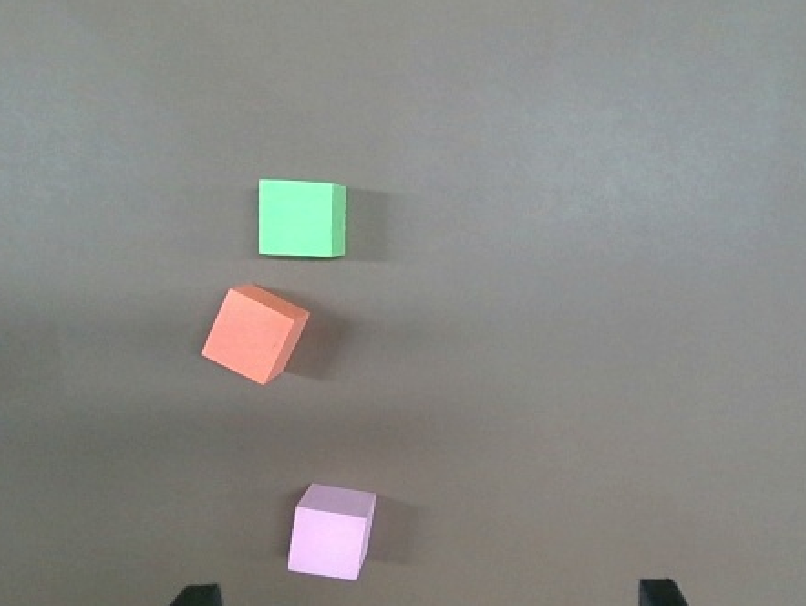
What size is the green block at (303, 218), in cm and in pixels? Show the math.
Real span ≈ 6.9 cm
Opposite edges: (259, 218), (345, 218)
Span in the image = 345 - 259 = 86 px
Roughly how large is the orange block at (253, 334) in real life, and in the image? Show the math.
Real span ≈ 7.2 cm
Opposite edges: (235, 371), (273, 295)
Span in the image = √((273 - 235)² + (371 - 295)²) = 85 px
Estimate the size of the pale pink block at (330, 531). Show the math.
Real span ≈ 7.8 cm
Opposite edges: (324, 575), (338, 488)
Span in the image = √((338 - 324)² + (575 - 488)²) = 88 px
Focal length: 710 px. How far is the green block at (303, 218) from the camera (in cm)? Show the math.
Distance from the camera = focal length × real span / span in the image = 710 × 6.9 / 86 = 57.0 cm
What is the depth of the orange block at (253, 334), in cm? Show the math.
Distance from the camera = focal length × real span / span in the image = 710 × 7.2 / 85 = 60.1 cm
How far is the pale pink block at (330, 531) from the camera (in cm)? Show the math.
Distance from the camera = focal length × real span / span in the image = 710 × 7.8 / 88 = 62.9 cm
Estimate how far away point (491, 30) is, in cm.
59.8
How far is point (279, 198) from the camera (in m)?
0.57
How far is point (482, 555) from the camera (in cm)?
68.1
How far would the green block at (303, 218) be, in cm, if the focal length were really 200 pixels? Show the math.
Distance from the camera = focal length × real span / span in the image = 200 × 6.9 / 86 = 16.0 cm
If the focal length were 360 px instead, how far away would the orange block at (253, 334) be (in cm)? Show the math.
Distance from the camera = focal length × real span / span in the image = 360 × 7.2 / 85 = 30.5 cm
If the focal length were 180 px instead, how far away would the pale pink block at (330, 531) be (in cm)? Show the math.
Distance from the camera = focal length × real span / span in the image = 180 × 7.8 / 88 = 16.0 cm
